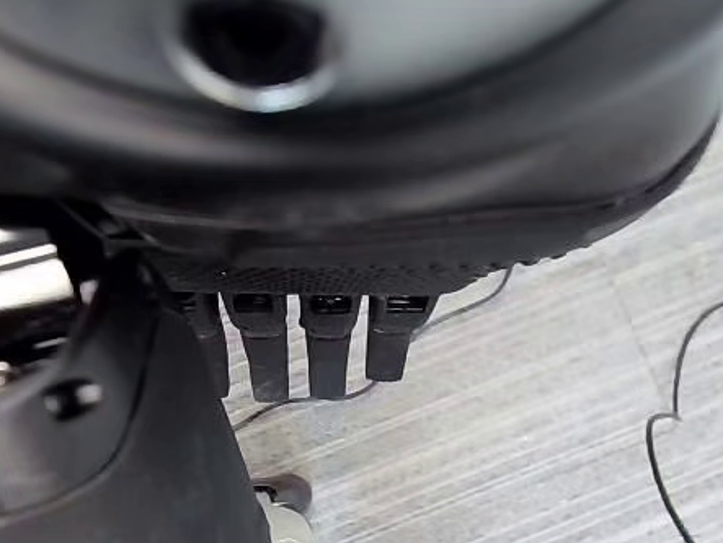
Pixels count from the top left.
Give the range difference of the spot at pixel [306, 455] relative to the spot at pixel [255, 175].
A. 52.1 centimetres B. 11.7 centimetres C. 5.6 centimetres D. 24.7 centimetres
A. 52.1 centimetres
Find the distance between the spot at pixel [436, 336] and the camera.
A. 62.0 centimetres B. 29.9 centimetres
A. 62.0 centimetres
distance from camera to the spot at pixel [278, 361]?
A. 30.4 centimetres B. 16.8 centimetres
B. 16.8 centimetres
